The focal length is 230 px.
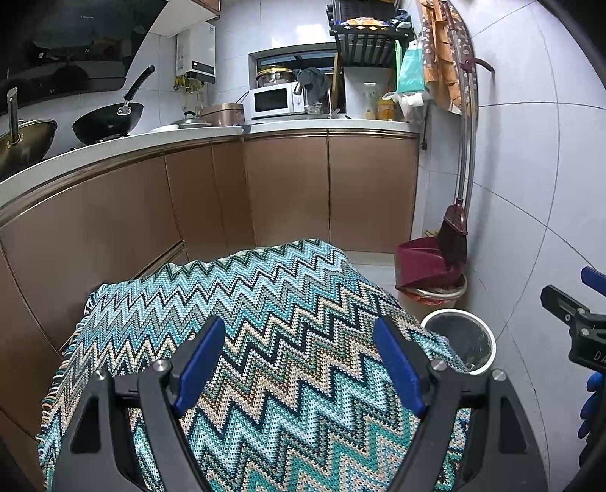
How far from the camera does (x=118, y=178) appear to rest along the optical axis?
0.44 m

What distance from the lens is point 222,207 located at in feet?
3.32

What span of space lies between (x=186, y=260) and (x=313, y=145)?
31.16 inches

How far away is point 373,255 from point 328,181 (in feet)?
1.61

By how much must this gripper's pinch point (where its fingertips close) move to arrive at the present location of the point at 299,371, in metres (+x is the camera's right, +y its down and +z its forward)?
(-0.001, 0.109, 0.132)

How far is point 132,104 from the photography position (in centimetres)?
53.7

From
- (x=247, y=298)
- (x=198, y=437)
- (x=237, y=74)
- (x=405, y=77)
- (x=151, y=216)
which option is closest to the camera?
(x=198, y=437)

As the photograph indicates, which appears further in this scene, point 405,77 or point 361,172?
point 361,172

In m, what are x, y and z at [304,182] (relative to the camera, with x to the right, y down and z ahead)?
(0.024, -0.375, 1.173)

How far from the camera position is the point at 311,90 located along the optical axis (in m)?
1.19

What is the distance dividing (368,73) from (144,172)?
155.6 centimetres

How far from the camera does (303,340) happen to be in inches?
12.06

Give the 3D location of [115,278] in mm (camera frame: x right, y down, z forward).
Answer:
(-487, 63, 469)

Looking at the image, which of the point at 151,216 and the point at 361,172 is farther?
the point at 361,172

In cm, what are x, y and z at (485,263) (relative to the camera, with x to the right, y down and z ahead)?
(63.5, 3.1, 61.0)

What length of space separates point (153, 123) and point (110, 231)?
104.4cm

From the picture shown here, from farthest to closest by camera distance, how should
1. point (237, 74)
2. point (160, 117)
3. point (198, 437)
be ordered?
point (237, 74)
point (160, 117)
point (198, 437)

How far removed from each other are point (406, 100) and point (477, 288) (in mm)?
766

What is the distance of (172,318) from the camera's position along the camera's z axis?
0.35 meters

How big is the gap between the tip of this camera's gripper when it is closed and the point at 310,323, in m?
0.21

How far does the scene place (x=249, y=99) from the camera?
4.784 feet

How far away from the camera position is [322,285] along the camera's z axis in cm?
41.4

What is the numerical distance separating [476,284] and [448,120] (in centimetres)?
67.0

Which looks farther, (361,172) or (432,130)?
(361,172)

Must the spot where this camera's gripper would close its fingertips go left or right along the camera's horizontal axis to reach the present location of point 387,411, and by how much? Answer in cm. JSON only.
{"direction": "right", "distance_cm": 9.6}

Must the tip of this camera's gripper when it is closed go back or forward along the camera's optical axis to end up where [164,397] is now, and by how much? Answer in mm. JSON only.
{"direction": "back", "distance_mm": 74}

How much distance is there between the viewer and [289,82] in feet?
4.38
